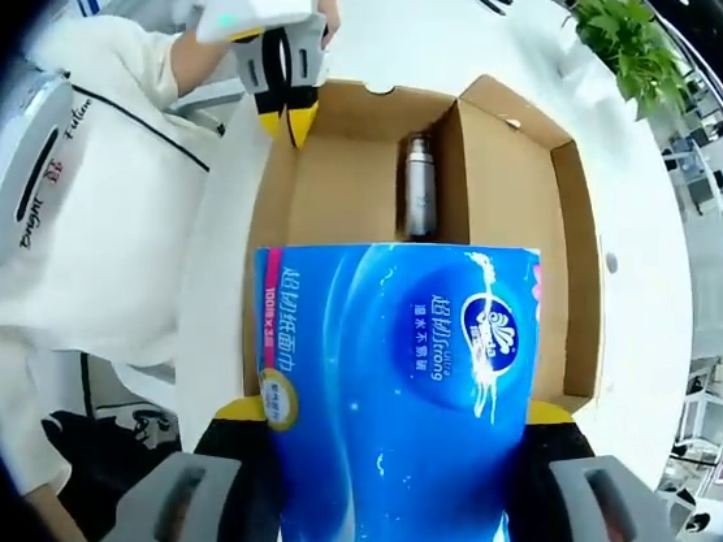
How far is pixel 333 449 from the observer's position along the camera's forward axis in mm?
63

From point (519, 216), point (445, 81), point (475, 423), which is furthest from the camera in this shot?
point (445, 81)

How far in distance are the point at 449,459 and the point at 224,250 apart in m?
0.28

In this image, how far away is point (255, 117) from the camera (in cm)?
29.6

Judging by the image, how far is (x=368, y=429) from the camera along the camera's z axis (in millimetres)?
63

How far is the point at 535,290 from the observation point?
0.231 feet

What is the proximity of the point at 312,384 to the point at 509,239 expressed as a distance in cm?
20.5

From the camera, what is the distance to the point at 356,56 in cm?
33.2

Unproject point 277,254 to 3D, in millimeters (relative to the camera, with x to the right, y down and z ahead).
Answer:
(-24, -5, 77)

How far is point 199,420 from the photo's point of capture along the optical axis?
229mm

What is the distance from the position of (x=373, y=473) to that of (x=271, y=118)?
0.26 meters

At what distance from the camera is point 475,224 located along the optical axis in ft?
0.64

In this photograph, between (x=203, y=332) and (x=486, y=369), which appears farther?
(x=203, y=332)

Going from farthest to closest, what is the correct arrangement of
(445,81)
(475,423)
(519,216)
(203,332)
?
(445,81) > (203,332) > (519,216) > (475,423)

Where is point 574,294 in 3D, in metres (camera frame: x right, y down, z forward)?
(0.224, 0.024, 0.226)

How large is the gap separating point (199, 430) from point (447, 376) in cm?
30.0

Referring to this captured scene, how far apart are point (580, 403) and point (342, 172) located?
1.154 feet

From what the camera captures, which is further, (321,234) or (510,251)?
(321,234)

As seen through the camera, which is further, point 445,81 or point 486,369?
point 445,81

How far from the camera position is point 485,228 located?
0.651ft

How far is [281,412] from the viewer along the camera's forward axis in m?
0.07

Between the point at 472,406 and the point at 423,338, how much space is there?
0.077 ft

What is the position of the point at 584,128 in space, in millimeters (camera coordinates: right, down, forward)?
(457, -309, 372)
